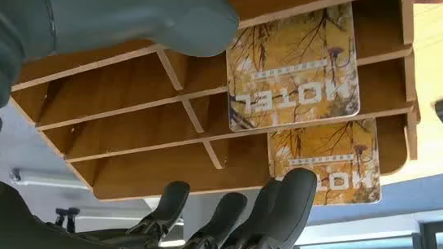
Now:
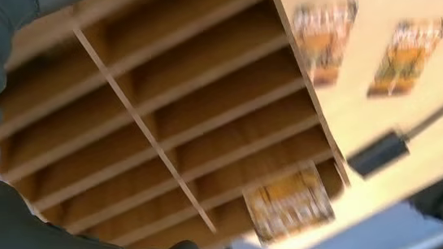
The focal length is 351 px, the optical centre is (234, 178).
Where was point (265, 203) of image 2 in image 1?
[291, 152]
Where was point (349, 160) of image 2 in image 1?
[436, 105]
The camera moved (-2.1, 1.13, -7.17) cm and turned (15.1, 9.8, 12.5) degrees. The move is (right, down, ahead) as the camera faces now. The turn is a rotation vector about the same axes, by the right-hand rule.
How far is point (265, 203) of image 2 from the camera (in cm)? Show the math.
Match in image 1: (291, 152)
Lens distortion: small
With the camera's turn undone = (291, 152) rotated by (-15.1, -9.8, -12.5) degrees = (234, 239)
Parallax in y = 239 - 203 = 36 px
Pixels from centre = 239 - 178 = 61 px
Depth = (focal length * move down - pixels from centre * move ahead) / parallax = (351 * 1.13 - 61 * (-7.17)) / 36 = (396.63 - (-437.37)) / 36 = 834 / 36 = 23.2 cm
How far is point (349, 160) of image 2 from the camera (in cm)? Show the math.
Match in image 1: (436, 105)
Lens distortion: small
With the camera's turn undone = (436, 105) rotated by (-15.1, -9.8, -12.5) degrees = (349, 169)
Parallax in y = 169 - 160 = 9 px, too small to triangulate
Depth by eye ~ 44.0 cm
